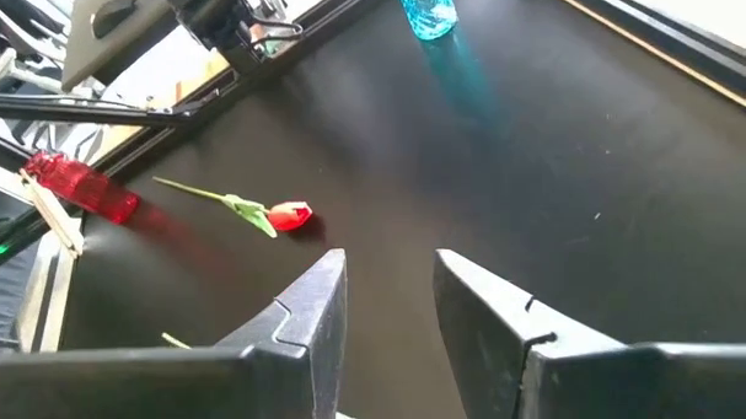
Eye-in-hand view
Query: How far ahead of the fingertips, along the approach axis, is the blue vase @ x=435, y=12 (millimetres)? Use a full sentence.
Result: The forward offset of the blue vase @ x=435, y=12 from the gripper's fingertips along the tool axis is 419 millimetres.
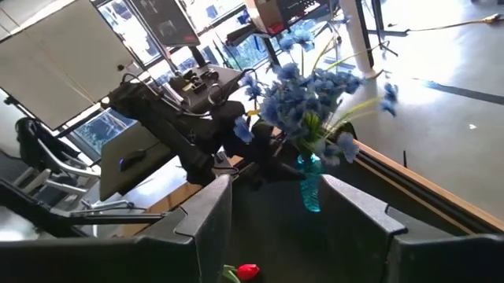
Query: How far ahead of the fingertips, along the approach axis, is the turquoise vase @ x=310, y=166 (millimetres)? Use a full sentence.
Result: The forward offset of the turquoise vase @ x=310, y=166 from the gripper's fingertips along the tool axis is 360 millimetres.
